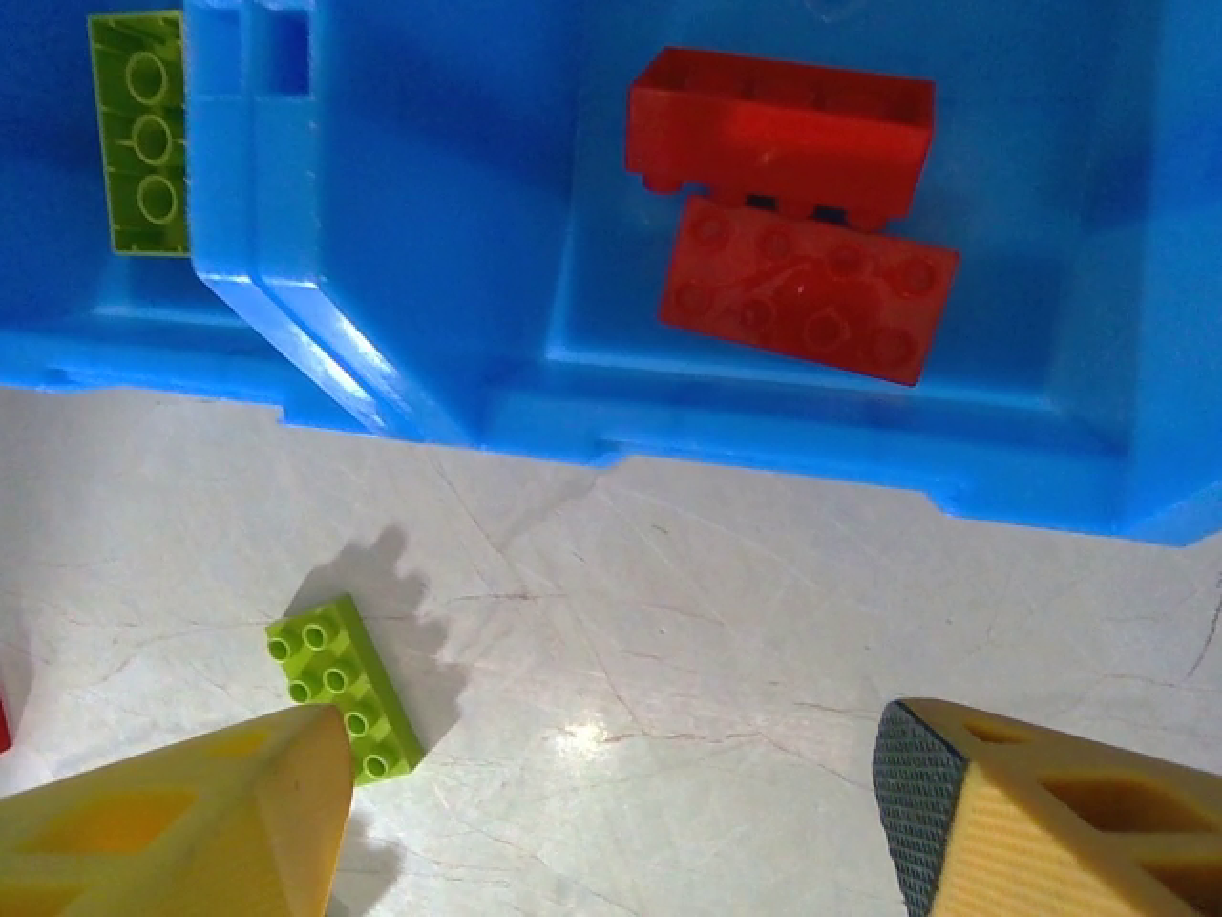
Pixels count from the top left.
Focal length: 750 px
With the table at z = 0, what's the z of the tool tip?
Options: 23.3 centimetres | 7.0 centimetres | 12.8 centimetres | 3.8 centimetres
12.8 centimetres
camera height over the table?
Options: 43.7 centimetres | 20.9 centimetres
20.9 centimetres
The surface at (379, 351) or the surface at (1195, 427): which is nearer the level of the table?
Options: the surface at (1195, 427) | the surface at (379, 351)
the surface at (1195, 427)
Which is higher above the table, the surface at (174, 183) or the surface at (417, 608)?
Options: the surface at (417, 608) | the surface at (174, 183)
the surface at (174, 183)
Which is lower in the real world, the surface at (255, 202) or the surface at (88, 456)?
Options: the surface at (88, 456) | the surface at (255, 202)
the surface at (88, 456)
